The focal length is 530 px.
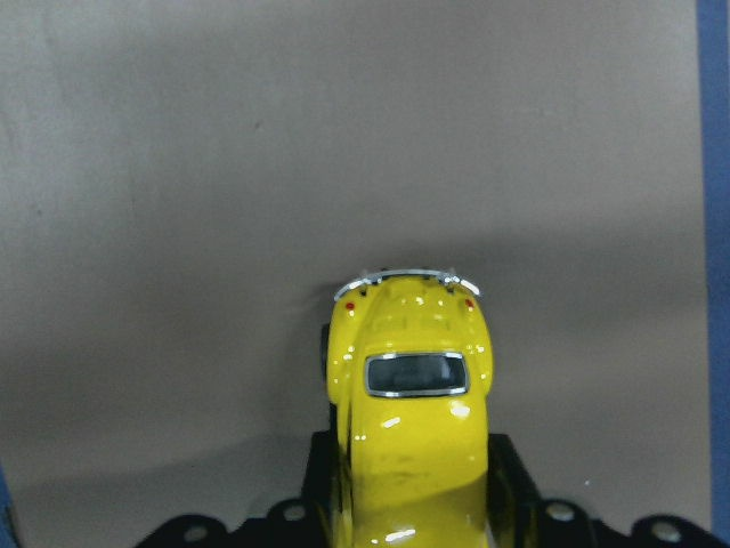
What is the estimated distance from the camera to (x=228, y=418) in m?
0.166

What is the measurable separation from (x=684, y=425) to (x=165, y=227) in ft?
0.585

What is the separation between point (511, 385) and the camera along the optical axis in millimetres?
170

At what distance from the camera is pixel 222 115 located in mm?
151

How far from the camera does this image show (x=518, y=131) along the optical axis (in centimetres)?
15.7

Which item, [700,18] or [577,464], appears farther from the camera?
[577,464]

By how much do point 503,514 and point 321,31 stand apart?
133 millimetres

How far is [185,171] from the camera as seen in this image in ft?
0.502

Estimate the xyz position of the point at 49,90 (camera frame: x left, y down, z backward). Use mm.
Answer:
(89, -52, -147)

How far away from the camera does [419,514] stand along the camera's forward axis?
12.8cm

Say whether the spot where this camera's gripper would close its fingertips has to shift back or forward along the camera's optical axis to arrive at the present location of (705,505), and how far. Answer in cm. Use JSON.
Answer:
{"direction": "forward", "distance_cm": 2.2}

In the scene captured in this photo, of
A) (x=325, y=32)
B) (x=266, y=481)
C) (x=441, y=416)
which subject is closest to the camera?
(x=441, y=416)

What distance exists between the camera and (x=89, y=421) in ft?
0.535

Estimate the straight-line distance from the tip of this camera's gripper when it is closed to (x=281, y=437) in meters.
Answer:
0.041

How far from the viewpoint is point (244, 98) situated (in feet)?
0.494

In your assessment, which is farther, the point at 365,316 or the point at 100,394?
the point at 100,394

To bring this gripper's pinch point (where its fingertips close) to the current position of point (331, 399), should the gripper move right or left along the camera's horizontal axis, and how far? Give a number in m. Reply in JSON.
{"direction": "left", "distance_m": 0.022}

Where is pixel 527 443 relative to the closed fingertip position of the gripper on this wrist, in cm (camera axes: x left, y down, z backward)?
(-4.0, -0.3, -1.3)

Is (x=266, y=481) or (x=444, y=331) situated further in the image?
(x=266, y=481)

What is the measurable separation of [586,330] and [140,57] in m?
0.156

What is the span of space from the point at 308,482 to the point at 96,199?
0.328 feet

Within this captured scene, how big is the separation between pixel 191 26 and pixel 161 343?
9.2 centimetres

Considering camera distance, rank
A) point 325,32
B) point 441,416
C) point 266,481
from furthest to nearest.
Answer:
point 266,481, point 325,32, point 441,416

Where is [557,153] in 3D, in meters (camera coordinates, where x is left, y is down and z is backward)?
(-0.057, -0.037, -0.159)

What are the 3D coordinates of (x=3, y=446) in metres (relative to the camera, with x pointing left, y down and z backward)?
(0.113, 0.053, -0.163)

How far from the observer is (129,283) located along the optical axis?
0.516ft
